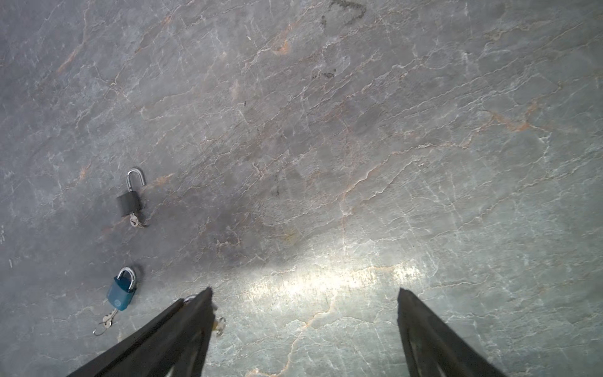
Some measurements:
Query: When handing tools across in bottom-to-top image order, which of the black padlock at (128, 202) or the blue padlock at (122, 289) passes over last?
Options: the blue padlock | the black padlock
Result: the black padlock
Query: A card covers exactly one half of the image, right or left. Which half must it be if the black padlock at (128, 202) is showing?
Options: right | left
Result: right
